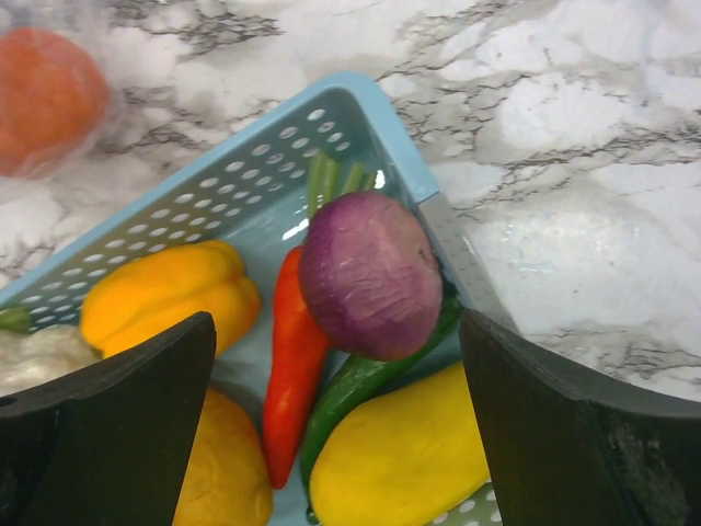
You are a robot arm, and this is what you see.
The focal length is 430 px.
range to the red chilli at column 294, row 356: 0.235 m.
measured depth of the light blue basket at column 257, row 175: 0.213 m.
the green pepper at column 362, row 384 depth value: 0.229 m.
viewer distance to the orange-yellow bell pepper at column 164, row 294: 0.213 m.
sensor-to-surface at column 30, row 149 distance: 0.217 m.
Euclidean distance the red chilli at column 294, row 356 to the orange-yellow bell pepper at column 164, row 294: 0.074 m.
nearer of the surface at column 670, row 204 and the purple onion at column 370, row 272: The purple onion at column 370, row 272.
